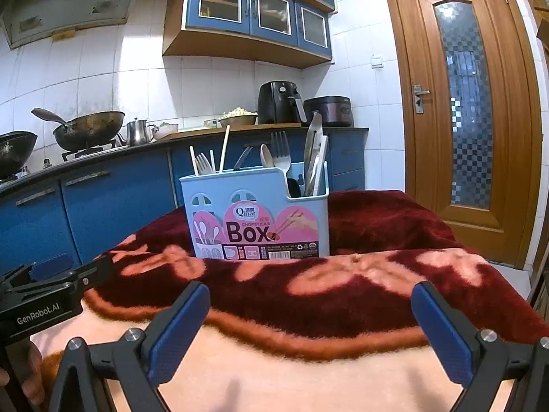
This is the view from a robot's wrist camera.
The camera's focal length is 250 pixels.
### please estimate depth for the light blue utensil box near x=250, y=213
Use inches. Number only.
11.0

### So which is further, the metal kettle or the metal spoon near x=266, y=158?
metal kettle

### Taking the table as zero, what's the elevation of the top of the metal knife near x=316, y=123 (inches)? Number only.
6.4

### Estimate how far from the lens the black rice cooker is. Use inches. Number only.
55.0

